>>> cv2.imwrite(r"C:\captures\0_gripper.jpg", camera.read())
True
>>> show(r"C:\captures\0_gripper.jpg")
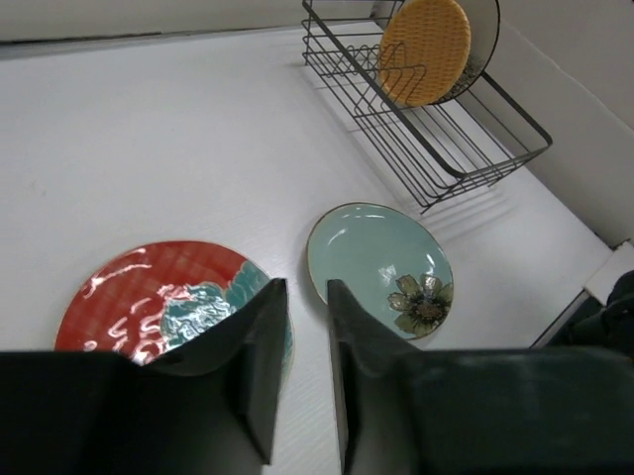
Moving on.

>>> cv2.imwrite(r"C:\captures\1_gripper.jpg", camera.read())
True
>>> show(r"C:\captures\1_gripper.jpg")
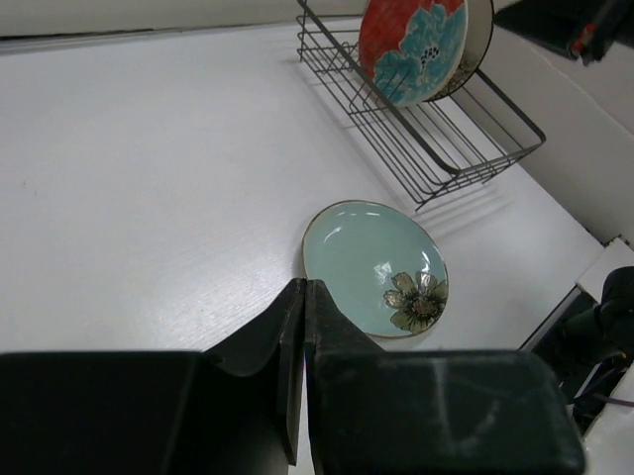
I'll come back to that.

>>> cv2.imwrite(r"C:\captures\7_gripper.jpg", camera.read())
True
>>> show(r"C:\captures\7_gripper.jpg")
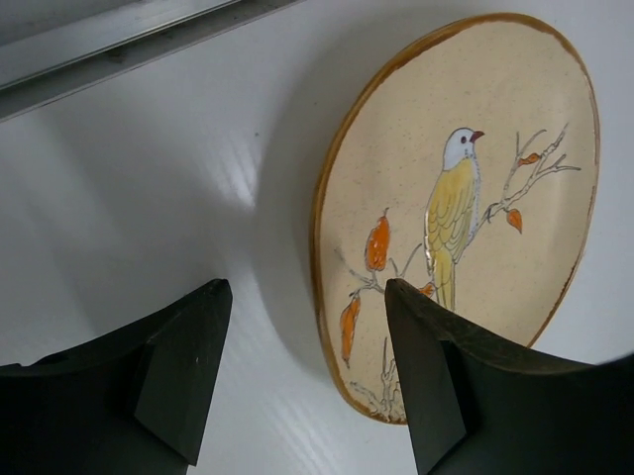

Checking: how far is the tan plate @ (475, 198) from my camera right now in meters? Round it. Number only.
0.20
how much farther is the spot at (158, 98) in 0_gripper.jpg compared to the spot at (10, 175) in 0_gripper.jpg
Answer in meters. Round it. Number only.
0.13
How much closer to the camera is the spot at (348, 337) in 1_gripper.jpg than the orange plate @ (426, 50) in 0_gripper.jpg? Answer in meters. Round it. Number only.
0.57
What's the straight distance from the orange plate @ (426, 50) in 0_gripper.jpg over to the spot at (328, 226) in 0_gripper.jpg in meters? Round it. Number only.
0.38
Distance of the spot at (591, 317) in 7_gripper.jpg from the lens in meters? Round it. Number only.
0.34
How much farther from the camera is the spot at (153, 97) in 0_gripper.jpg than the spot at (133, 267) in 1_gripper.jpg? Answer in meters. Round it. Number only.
0.15
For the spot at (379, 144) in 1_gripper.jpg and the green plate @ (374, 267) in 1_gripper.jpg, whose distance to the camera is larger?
spot at (379, 144) in 1_gripper.jpg
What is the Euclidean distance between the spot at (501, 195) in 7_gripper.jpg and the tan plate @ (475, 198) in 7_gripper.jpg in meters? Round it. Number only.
0.02
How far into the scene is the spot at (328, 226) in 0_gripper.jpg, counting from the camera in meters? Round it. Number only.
0.50
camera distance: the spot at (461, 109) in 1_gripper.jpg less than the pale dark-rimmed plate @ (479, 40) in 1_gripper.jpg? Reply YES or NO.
NO
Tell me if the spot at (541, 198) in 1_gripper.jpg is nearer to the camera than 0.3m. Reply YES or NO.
NO
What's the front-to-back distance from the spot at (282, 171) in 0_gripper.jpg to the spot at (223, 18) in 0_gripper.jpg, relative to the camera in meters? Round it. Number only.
0.16
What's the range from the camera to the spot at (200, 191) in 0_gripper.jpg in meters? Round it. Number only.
0.49
